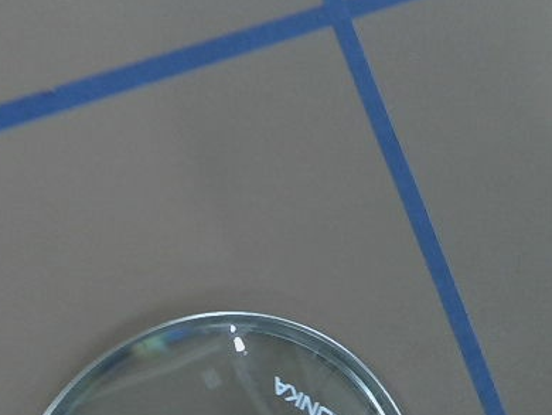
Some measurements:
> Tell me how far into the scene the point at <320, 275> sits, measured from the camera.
306 mm
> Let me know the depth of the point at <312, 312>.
302 mm
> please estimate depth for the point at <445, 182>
333 mm
